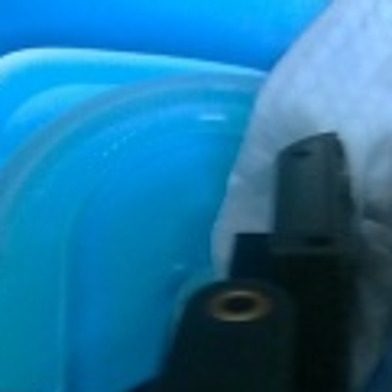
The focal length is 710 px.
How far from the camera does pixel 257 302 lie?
7.4cm

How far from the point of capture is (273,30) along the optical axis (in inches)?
4.71

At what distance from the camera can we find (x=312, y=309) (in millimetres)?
77

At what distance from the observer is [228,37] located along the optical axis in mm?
122

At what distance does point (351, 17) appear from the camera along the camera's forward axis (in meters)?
0.113

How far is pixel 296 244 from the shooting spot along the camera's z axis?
0.080 meters

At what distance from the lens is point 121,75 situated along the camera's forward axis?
12.5 centimetres

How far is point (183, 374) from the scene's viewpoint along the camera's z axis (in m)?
0.064
